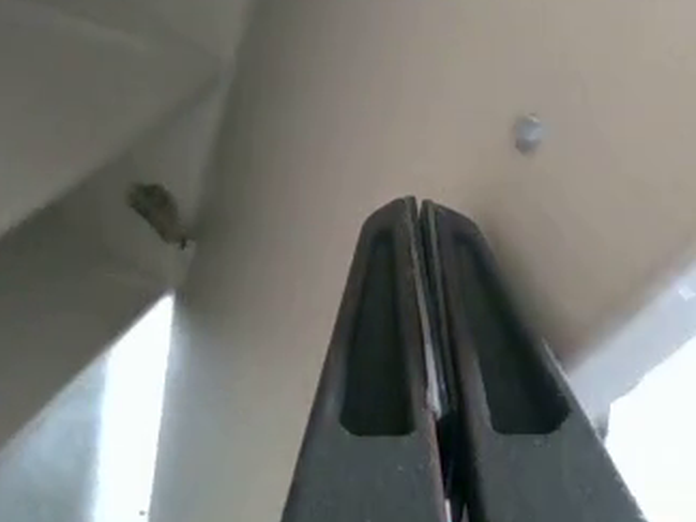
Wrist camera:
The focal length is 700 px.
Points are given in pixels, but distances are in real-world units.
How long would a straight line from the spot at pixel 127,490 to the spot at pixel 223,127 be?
About 0.406 m apart.

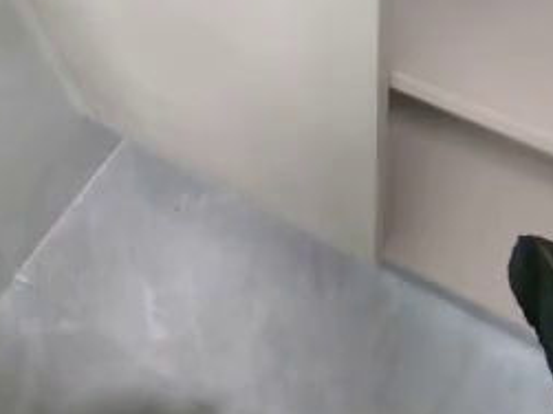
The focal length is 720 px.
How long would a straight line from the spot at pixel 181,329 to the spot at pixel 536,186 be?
About 0.438 m apart.

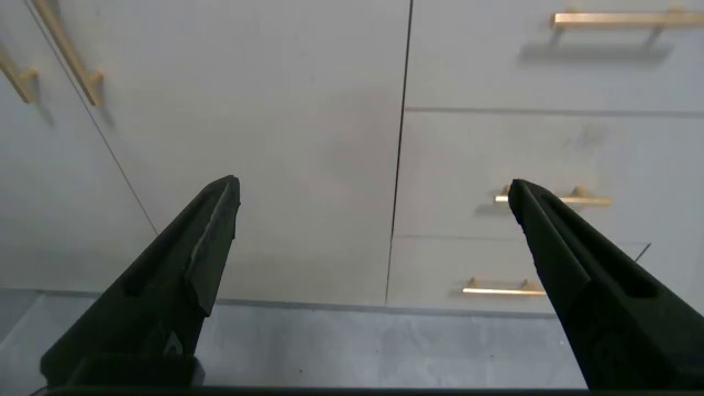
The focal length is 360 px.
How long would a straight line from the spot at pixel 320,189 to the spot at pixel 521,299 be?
About 0.482 m apart.

